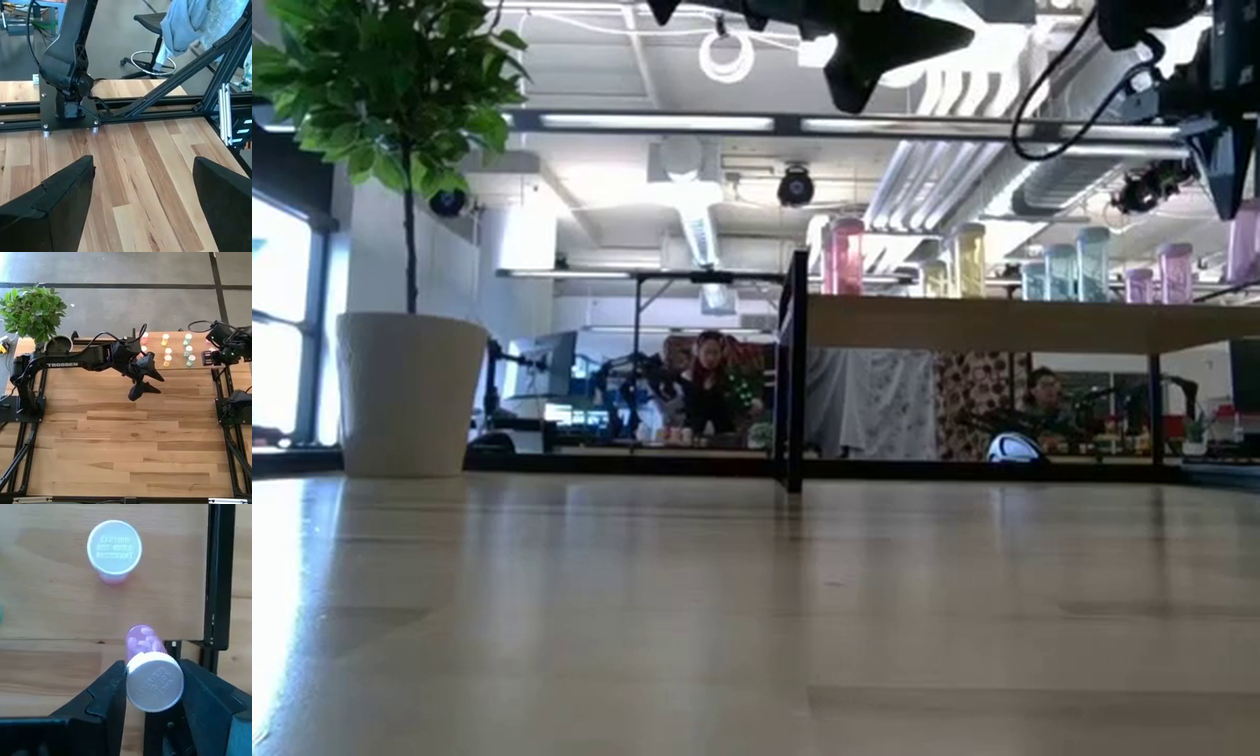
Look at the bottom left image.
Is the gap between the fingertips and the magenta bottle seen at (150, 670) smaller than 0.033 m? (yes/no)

yes

